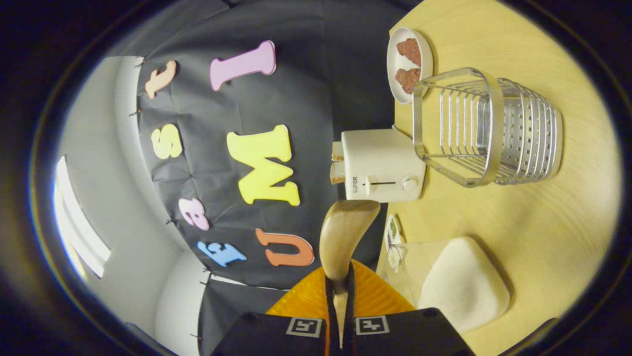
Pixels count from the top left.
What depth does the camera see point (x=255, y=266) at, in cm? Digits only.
97.7
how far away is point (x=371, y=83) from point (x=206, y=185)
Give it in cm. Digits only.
88.3
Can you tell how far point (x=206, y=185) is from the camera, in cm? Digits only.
85.2
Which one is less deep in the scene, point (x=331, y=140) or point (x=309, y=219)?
point (x=331, y=140)
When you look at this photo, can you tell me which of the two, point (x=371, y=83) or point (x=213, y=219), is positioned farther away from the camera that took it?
point (x=213, y=219)
